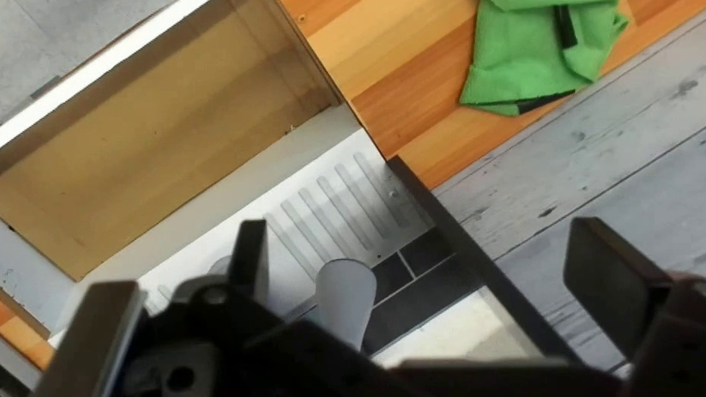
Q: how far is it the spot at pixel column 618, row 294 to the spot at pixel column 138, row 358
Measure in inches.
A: Around 4 inches, point to point.
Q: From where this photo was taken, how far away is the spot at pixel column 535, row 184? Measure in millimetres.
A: Somewhere near 420 millimetres.
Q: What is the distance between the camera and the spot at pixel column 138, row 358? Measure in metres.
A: Estimated at 0.10 metres.
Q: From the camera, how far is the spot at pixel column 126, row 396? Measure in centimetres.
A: Somewhere near 9 centimetres.
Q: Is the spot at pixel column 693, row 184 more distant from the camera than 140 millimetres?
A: Yes
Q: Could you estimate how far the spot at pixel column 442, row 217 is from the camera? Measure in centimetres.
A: About 38 centimetres.
